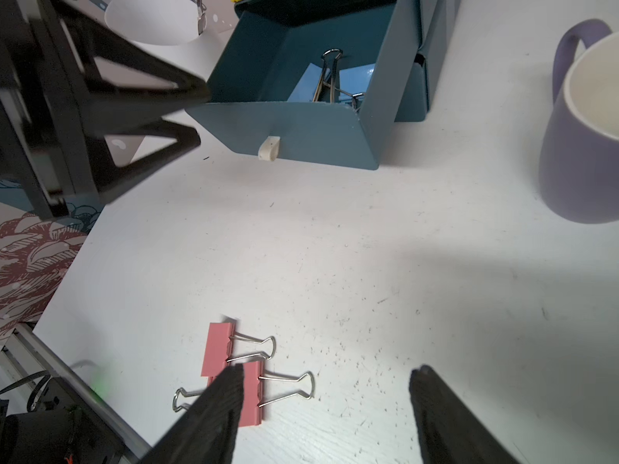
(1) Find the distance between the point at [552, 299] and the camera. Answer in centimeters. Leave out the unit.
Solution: 18.8
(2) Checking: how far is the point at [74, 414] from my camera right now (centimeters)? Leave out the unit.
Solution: 34.6
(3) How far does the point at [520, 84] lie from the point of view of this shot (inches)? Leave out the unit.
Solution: 10.3
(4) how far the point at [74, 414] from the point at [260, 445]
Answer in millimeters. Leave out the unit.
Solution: 271
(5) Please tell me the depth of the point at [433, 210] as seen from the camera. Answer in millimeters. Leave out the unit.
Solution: 253
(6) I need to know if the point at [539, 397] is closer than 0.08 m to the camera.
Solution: No
